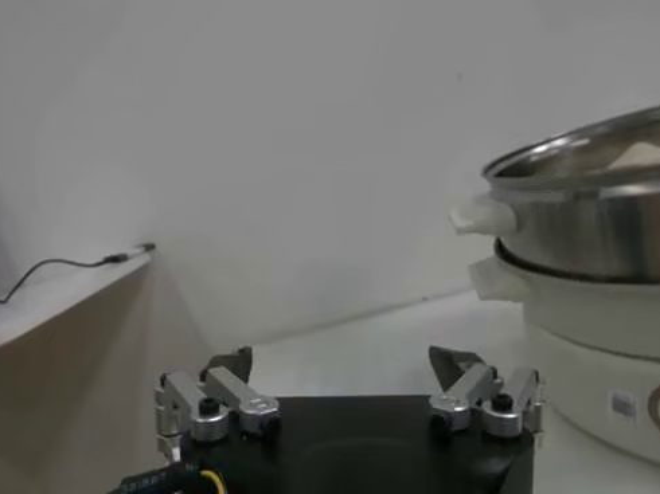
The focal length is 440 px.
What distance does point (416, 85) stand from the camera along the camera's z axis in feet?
2.138

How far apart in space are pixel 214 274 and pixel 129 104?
30.1cm

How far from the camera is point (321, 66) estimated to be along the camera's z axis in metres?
0.653

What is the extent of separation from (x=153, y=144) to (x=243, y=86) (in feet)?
0.563

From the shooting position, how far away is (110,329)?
2.550 ft

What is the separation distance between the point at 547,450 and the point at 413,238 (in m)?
0.399

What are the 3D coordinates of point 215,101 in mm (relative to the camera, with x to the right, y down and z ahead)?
(-176, -223, 673)

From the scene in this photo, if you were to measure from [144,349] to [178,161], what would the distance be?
0.345m

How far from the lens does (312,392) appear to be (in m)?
0.556

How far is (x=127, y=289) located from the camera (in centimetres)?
75.5

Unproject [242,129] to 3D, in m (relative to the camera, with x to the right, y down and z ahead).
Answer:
(-0.136, -0.182, 0.681)

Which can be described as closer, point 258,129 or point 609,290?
point 609,290

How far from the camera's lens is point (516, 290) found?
352mm

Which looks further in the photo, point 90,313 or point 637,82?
point 90,313

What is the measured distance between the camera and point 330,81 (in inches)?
25.88

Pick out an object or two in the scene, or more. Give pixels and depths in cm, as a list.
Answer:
- steamer [637,295]: 27.0 cm

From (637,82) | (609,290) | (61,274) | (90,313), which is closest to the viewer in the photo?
(609,290)

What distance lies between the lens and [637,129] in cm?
45.1
